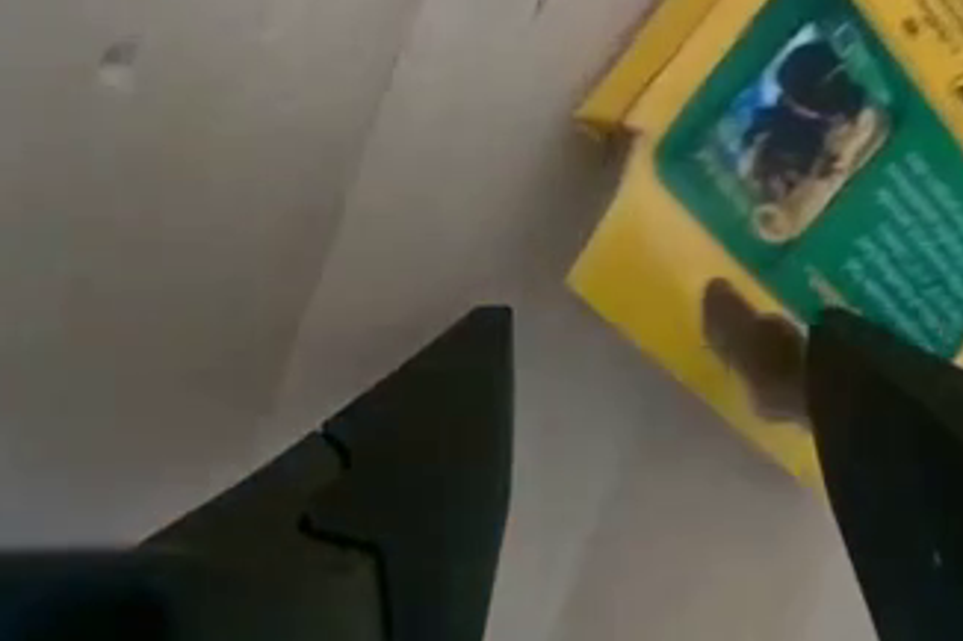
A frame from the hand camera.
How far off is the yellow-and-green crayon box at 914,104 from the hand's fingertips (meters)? 0.045
